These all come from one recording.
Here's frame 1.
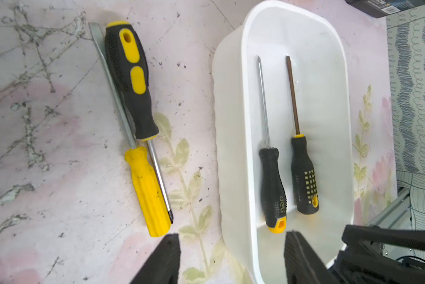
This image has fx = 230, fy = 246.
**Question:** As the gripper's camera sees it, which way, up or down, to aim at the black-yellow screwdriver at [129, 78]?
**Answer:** Up.

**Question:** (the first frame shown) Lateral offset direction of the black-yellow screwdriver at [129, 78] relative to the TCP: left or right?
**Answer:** Left.

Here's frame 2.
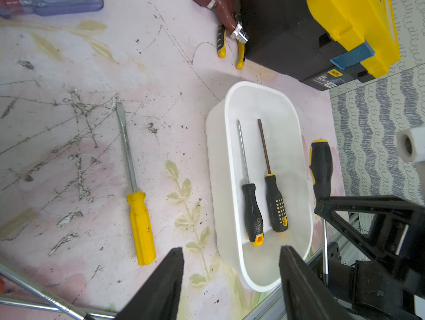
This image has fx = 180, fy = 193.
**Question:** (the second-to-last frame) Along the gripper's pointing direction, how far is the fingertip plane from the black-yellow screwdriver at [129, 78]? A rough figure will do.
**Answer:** 10 cm.

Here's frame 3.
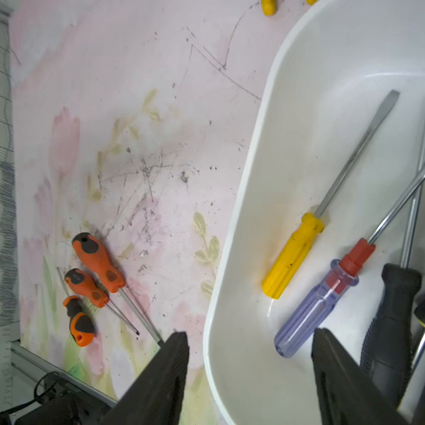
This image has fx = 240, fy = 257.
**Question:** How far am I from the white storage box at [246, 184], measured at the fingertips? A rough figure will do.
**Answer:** 8 cm.

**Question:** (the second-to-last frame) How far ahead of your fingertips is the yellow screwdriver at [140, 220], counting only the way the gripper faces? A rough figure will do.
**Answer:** 7 cm.

